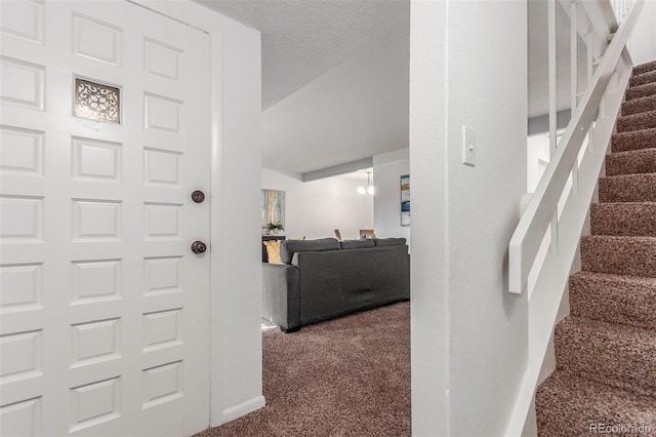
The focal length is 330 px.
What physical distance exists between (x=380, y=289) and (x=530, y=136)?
293 centimetres

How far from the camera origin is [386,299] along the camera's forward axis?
4004 millimetres

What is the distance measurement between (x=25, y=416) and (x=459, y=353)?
1.56 metres

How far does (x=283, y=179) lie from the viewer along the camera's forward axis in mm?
8031

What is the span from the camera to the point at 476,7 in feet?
3.17

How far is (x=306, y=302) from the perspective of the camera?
3205mm

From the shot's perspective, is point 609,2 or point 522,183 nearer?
point 522,183

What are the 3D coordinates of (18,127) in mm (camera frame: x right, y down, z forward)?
(-1149, -337, 1213)

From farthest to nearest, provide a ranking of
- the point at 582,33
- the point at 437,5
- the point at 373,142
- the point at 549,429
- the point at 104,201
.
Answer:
1. the point at 373,142
2. the point at 582,33
3. the point at 104,201
4. the point at 549,429
5. the point at 437,5

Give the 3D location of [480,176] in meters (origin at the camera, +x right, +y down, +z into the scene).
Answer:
(0.46, -0.12, 0.98)

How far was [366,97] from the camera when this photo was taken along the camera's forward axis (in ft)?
12.2

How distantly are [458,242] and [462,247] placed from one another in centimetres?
3

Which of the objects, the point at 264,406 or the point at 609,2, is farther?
the point at 609,2

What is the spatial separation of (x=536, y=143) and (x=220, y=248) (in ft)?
16.4

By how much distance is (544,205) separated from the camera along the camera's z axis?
3.46 ft

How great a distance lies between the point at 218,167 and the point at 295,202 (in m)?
6.56

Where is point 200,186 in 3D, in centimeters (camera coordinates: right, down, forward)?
(-65, -16, 166)

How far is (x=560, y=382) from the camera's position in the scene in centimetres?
119

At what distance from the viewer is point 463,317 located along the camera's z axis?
908 mm

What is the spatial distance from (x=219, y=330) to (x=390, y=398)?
1.02 m

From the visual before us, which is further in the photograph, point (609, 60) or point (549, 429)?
point (609, 60)

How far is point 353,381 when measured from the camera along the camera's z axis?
2.06 metres

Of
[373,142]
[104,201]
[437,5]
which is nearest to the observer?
[437,5]
